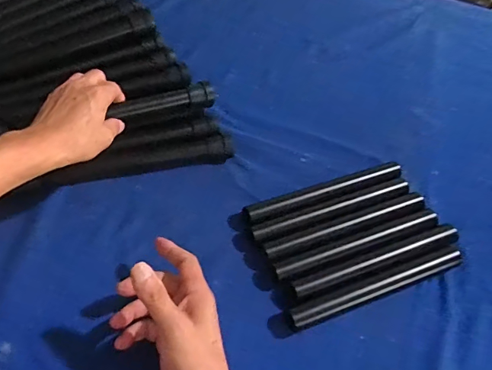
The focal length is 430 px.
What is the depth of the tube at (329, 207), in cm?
52.3
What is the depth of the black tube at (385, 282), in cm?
46.9
